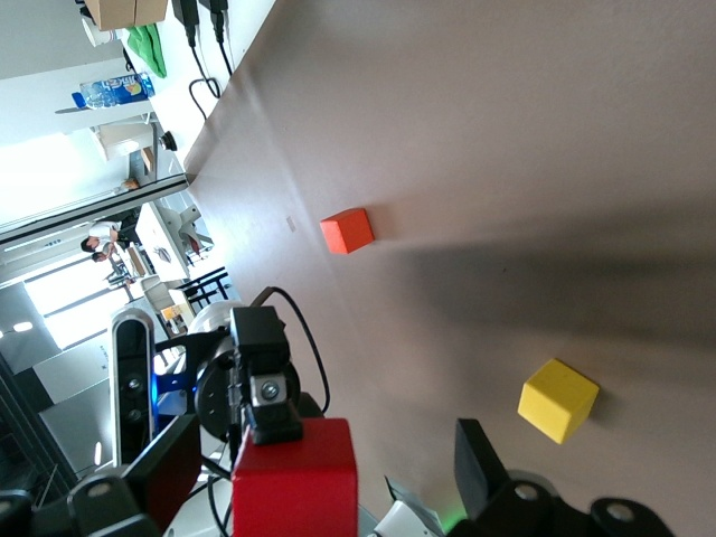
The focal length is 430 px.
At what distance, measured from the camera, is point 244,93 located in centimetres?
75.3

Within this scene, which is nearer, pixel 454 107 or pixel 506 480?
pixel 506 480

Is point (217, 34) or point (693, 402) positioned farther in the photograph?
point (217, 34)

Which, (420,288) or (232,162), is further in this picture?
(232,162)

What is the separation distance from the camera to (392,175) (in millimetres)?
515

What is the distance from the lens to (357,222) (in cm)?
59.5

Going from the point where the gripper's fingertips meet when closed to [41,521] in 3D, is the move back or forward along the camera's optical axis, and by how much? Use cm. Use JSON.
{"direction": "back", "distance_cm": 6.3}

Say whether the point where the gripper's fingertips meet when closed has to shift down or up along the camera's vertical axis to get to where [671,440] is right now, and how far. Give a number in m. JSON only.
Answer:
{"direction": "down", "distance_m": 0.083}

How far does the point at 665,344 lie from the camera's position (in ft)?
1.078

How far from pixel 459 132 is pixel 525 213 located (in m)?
0.097

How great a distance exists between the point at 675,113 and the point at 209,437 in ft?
1.296

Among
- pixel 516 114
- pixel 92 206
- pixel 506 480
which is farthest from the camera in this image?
pixel 92 206

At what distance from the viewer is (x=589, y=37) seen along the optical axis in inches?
11.10

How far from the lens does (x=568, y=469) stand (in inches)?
18.86

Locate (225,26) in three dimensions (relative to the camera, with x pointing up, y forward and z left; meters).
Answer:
(0.399, 0.702, 0.222)

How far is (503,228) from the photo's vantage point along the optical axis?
41.0 centimetres

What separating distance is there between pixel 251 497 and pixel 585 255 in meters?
0.305

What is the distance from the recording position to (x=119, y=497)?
0.346ft

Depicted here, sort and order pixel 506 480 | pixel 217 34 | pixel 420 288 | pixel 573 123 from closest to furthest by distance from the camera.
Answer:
1. pixel 506 480
2. pixel 573 123
3. pixel 420 288
4. pixel 217 34

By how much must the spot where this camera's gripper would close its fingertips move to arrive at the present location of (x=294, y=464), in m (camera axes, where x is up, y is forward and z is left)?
(-0.029, 0.033, 0.019)

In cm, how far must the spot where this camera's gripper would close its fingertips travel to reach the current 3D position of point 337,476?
4.5

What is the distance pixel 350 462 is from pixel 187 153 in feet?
3.961

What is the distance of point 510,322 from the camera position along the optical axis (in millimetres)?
457

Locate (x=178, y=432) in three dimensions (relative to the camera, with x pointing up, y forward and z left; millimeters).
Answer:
(-55, 146, 62)

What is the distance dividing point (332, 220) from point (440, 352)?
0.233 metres

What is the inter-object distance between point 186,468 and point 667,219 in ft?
1.049

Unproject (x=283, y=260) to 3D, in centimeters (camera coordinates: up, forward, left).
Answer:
(2.2, 95.3, 17.0)
